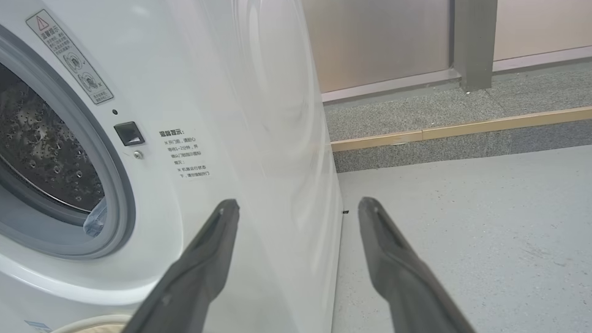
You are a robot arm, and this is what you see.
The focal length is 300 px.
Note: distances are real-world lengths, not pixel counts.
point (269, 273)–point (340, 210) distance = 0.493 metres
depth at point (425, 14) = 1.031 metres
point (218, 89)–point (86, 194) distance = 0.371 metres
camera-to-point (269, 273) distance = 0.331 metres
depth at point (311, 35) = 1.105 metres
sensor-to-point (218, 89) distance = 0.252 metres
